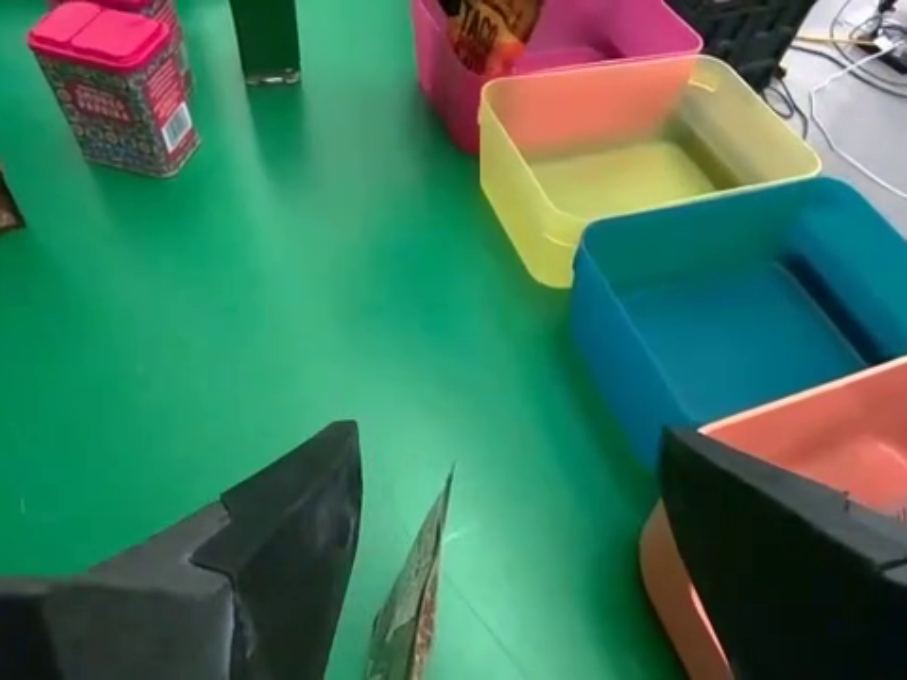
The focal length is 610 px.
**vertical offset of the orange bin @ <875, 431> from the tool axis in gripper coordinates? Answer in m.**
down by 0.103

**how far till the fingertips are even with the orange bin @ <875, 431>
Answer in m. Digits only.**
0.193

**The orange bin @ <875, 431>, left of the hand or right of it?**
right

